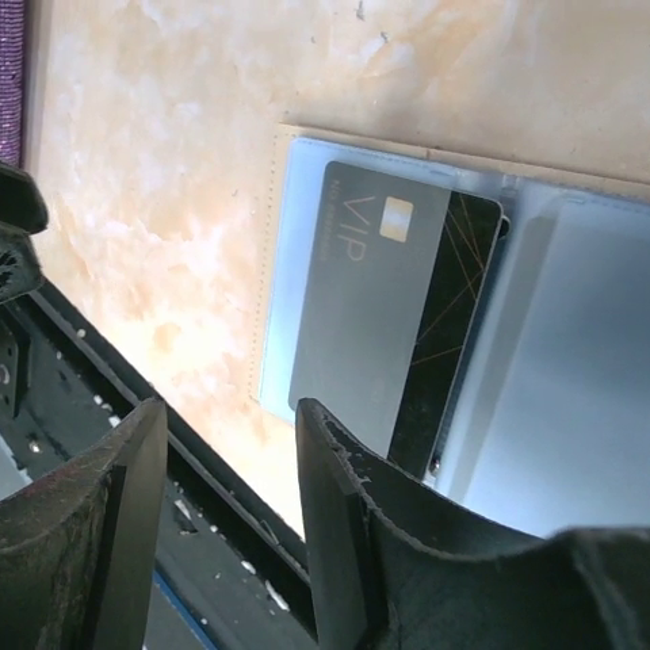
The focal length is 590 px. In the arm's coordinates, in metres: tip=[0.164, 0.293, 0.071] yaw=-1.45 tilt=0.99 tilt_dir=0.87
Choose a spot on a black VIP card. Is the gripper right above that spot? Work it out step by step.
Black VIP card: at (371, 298)
Going straight down, the gripper lands at: (350, 371)
Error right in the picture ~ 0.007 m
Error up in the picture ~ 0.023 m
Picture right, in the arm's axes = (cos(yaw), sin(yaw)) = (cos(-1.45), sin(-1.45)) = (0.121, -0.993)
Picture up, in the arm's axes = (-sin(yaw), cos(yaw)) = (0.993, 0.121)
Move = error right * picture right + error up * picture up = 0.007 * (0.121, -0.993) + 0.023 * (0.993, 0.121) = (0.024, -0.004) m
New position = tip + move = (0.164, 0.293) + (0.024, -0.004) = (0.188, 0.289) m
Distance to move = sqrt(0.024**2 + (-0.004)**2) = 0.024 m
Lined up (within 0.02 m)? 0.024 >= 0.02, so no
